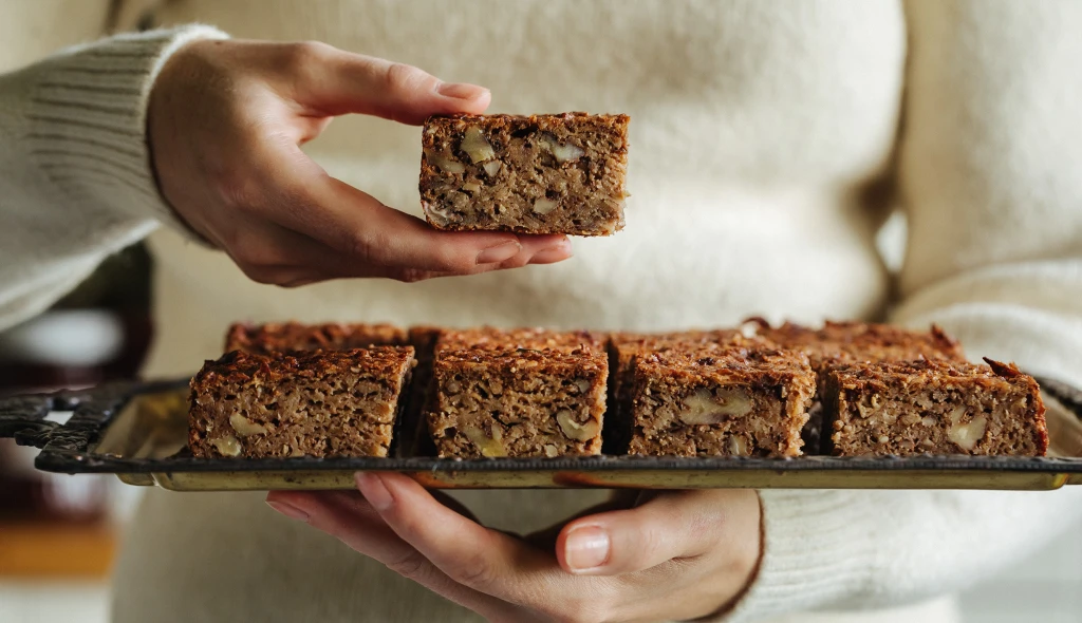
Does the square cake slice located at column 299, row 402 appear closer to the camera than the point at column 858, row 176 in this picture? Yes or no?

yes

Camera-to-cake row on tray located at column 604, row 391 range?

46.3 cm

What distance separates the sweater cuff located at column 105, row 120 from the camera?

49.0 cm

depth of the point at column 839, row 291

62.6 cm

Tell me: the point at column 810, row 197 or the point at column 651, row 427, which is nearer the camera?

the point at column 651, row 427

If you measured straight from the cake row on tray located at column 604, row 391 to the sweater cuff located at column 105, row 120 with a ruler, what would you get?

19.0 cm

